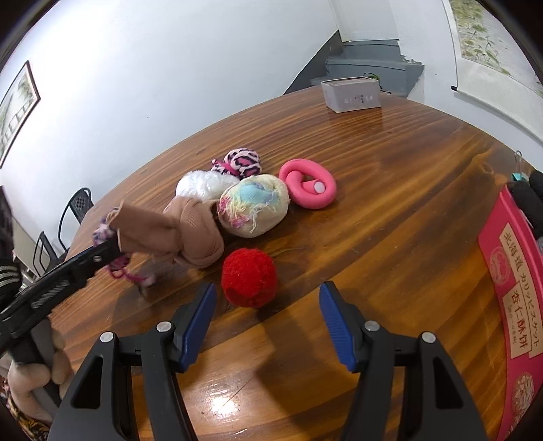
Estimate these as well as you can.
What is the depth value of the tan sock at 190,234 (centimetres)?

Roughly 15.3 cm.

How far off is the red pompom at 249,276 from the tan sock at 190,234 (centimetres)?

6.2 cm or so.

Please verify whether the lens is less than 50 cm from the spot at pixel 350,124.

yes

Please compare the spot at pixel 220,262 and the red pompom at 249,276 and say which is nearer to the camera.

That's the red pompom at 249,276.

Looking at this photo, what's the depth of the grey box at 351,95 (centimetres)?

About 31.4 cm.

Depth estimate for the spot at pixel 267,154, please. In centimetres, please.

It's about 29.8 cm away.

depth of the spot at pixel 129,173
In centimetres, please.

It's 157.4 cm away.

